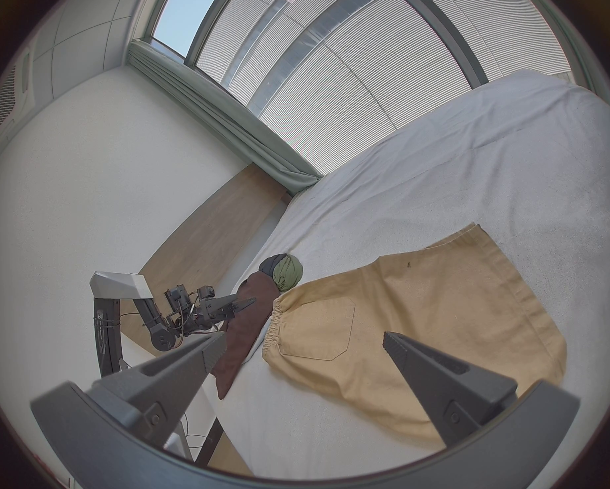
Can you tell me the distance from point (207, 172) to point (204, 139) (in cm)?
36.7

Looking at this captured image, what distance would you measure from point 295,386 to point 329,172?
1.362 metres

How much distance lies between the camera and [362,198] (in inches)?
22.64

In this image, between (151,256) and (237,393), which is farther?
(151,256)

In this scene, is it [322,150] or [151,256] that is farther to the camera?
[322,150]

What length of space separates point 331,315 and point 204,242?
3.041 ft

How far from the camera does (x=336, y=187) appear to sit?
0.854 meters

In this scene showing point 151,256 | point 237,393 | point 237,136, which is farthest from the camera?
point 237,136

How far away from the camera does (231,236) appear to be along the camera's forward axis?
1.064 m

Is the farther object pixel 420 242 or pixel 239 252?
pixel 239 252

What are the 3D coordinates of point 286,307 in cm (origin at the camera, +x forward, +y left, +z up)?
(39.1, 4.3, -14.9)

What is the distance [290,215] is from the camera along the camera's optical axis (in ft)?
3.663

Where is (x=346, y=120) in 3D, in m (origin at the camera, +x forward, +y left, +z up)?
(1.001, -0.280, 0.838)

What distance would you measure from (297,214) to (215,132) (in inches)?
42.56

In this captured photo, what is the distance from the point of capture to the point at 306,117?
1.057m

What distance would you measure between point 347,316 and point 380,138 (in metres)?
1.200

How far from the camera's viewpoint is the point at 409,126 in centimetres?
74.3

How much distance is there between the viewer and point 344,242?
475 millimetres

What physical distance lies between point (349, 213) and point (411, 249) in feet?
0.989

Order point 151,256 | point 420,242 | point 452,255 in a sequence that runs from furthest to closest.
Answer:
point 151,256 → point 420,242 → point 452,255

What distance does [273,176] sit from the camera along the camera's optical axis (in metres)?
1.329

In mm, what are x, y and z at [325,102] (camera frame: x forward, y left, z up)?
(950, -138, 951)

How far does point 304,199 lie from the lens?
1160 millimetres
